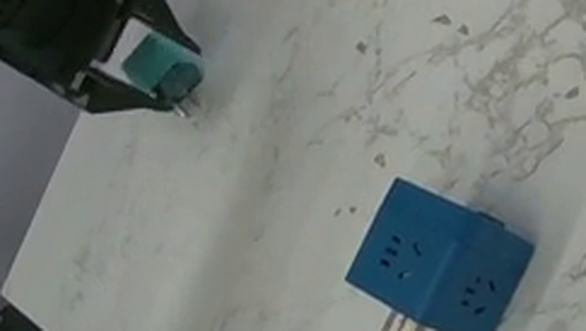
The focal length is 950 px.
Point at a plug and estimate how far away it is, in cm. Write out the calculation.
Location: (437, 259)
Opposite edges: (363, 244), (503, 315)
Span in pixels = sqrt((503 - 363)**2 + (315 - 244)**2) = 157 px
Physical span ~ 7.8 cm
Depth = focal length * physical span / span in pixels = 950 * 7.8 / 157 = 47.2 cm
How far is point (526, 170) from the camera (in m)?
0.50
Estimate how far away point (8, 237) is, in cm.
84.9
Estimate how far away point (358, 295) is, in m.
0.55
